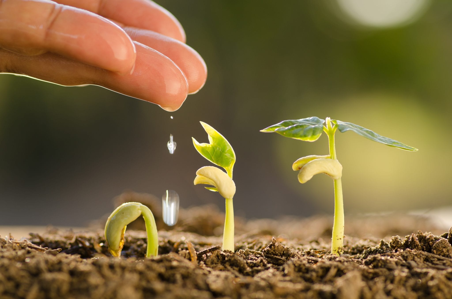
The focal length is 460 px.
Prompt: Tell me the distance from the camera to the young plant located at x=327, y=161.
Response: roughly 19.0 centimeters

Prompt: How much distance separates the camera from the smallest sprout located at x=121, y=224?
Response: roughly 18.7 centimeters

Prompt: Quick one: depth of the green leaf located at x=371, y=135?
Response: roughly 18.8 centimeters

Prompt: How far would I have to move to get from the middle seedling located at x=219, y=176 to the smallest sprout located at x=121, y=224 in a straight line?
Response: roughly 4.4 centimeters

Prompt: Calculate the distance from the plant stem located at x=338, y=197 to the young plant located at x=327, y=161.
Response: roughly 1.8 centimeters

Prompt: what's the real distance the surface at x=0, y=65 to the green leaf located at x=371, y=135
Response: roughly 17.7 centimeters

